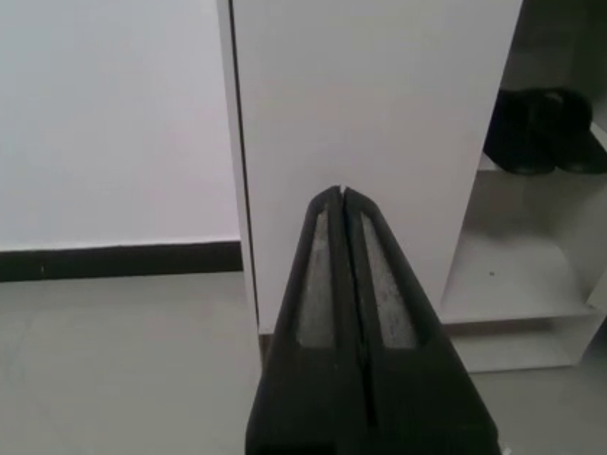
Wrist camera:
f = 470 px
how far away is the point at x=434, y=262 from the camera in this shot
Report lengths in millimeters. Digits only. 538
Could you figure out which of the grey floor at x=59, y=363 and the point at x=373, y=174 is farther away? grey floor at x=59, y=363
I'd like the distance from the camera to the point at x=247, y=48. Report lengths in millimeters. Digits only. 358
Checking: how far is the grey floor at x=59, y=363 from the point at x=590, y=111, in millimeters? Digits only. 806
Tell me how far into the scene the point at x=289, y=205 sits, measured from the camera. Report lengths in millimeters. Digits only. 457
